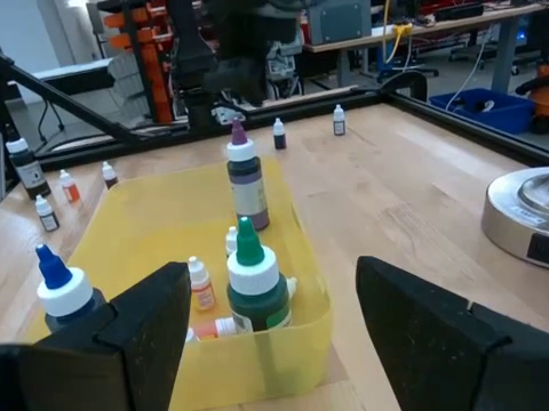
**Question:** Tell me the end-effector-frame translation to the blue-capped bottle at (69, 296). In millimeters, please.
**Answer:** left: 106 mm, then down: 64 mm, then forward: 81 mm

